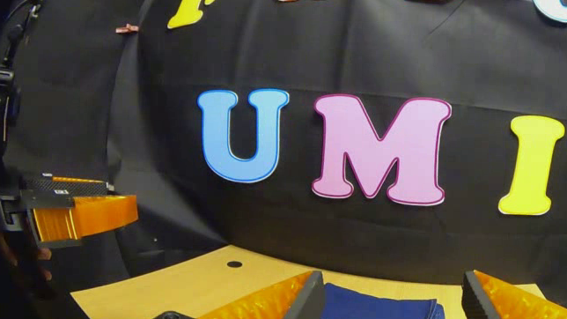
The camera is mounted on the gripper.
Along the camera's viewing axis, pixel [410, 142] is 65 cm out.
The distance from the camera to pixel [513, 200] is 55 cm.
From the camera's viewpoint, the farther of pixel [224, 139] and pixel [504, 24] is pixel [224, 139].
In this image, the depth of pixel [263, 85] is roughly 85 cm.
